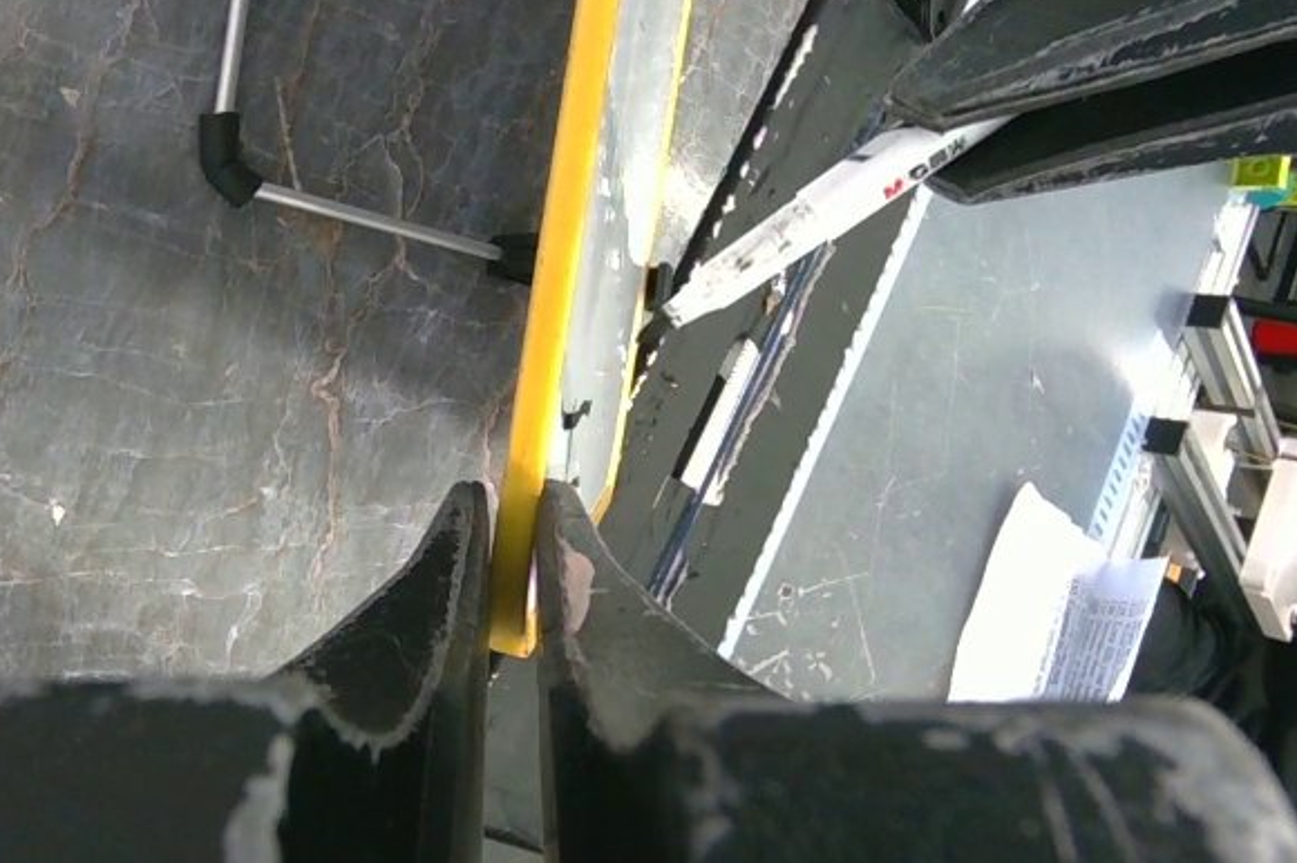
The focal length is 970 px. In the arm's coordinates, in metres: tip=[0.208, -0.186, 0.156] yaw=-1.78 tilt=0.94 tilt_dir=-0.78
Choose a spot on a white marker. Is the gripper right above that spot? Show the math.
White marker: pixel (902, 157)
Going straight down, the gripper lands at: (189, 392)
Offset right in the picture ≈ 0.056 m
Offset up in the picture ≈ 0.053 m
Picture right, in the arm's axes = (cos(yaw), sin(yaw)) = (cos(-1.78), sin(-1.78)) = (-0.208, -0.978)
Picture up, in the arm's axes = (-sin(yaw), cos(yaw)) = (0.978, -0.208)
Move = offset right * picture right + offset up * picture up = 0.056 * (-0.208, -0.978) + 0.053 * (0.978, -0.208) = (0.040, -0.066) m
New position = tip + move = (0.208, -0.186) + (0.040, -0.066) = (0.248, -0.252) m
Length of the move = sqrt(0.040^2 + (-0.066)^2) = 0.077 m
Lined up (within 0.02 m)? 0.077 >= 0.02, so no
